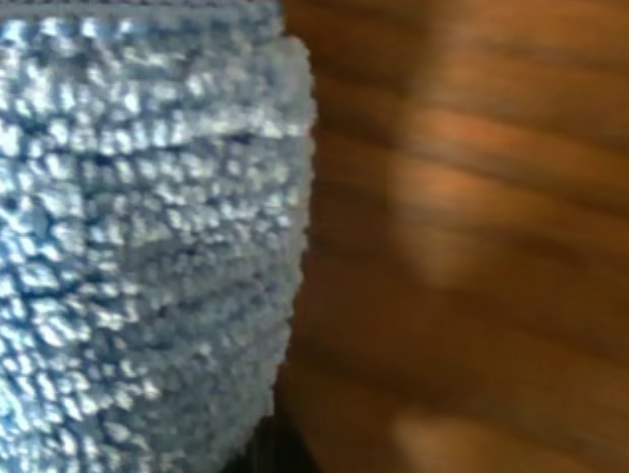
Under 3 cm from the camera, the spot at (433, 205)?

Nope

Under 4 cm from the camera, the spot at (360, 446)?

Nope

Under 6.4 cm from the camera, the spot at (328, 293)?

Nope

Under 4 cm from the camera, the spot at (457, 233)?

Nope

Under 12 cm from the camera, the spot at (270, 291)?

Yep

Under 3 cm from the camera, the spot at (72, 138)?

Nope

